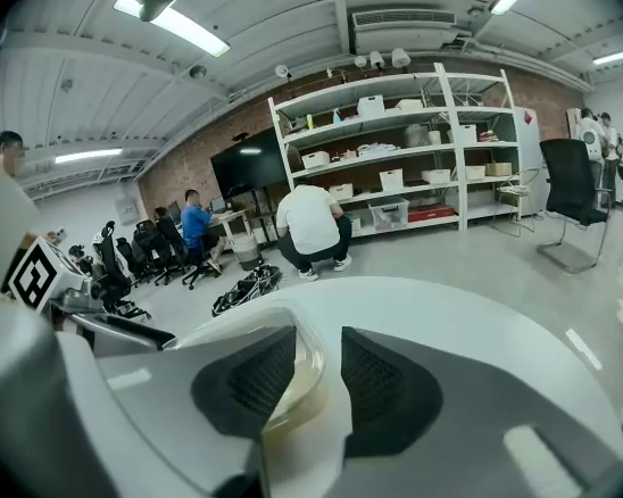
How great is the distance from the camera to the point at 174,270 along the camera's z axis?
307.6cm

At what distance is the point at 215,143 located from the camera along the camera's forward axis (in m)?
2.778

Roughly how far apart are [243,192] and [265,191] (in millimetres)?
343

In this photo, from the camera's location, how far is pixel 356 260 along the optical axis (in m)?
1.863

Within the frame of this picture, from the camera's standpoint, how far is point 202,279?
2490 millimetres

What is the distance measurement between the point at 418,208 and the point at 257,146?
2.454 meters

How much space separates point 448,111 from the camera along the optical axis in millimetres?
1304

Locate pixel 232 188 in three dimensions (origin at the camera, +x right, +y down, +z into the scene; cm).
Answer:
(-127.3, -96.5, 255.3)

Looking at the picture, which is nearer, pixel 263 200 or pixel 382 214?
pixel 382 214

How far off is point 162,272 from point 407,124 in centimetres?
521.8

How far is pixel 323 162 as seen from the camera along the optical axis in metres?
1.880

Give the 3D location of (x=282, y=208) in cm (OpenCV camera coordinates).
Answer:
(-26.4, -36.5, 152.8)

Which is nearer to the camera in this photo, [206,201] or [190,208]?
[190,208]

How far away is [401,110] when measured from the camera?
4.842 ft

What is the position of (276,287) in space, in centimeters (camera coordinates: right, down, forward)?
(-35.0, 38.4, 170.5)

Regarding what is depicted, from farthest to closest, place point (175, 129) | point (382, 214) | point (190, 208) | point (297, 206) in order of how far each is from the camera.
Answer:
1. point (175, 129)
2. point (190, 208)
3. point (382, 214)
4. point (297, 206)

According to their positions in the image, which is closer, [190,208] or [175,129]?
[190,208]

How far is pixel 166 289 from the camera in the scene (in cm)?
245.7

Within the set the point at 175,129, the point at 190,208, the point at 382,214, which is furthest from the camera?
the point at 175,129

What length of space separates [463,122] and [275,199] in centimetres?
328.3

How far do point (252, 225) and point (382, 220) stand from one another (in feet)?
7.566

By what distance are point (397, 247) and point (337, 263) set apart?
2.555 feet

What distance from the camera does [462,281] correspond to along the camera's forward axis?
1097mm
